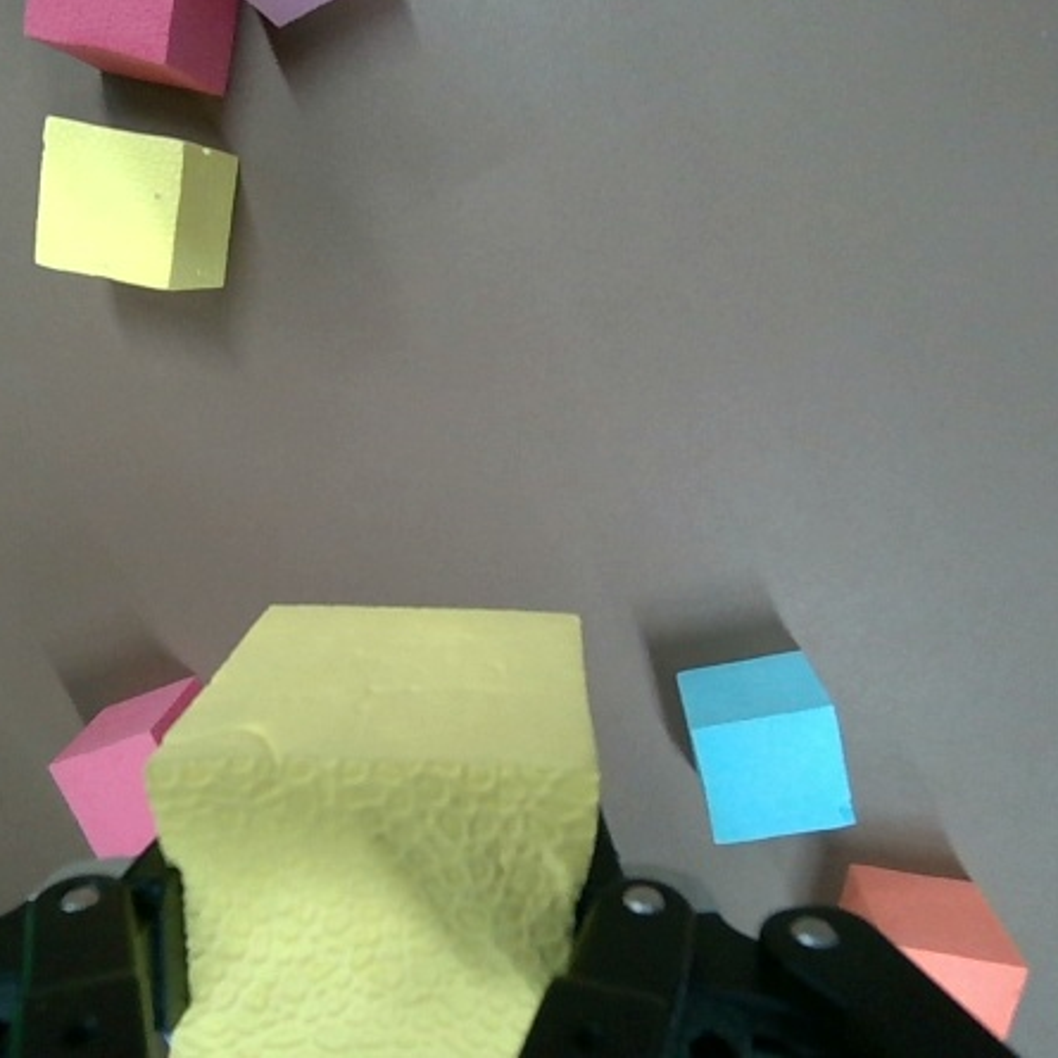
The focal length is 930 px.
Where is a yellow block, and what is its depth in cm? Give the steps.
Pixel: (134, 208)
Edge pixels: (40, 191), (230, 225)
Span in the image = √((230 − 40)² + (225 − 191)²) = 193 px
Real span ≈ 7.9 cm
Distance from the camera = focal length × real span ÷ span in the image = 930 × 7.9 ÷ 193 = 38.1 cm
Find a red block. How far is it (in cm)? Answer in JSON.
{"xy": [942, 926], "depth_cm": 42.5}
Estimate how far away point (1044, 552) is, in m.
0.416
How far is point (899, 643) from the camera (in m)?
0.434
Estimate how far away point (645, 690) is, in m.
0.456
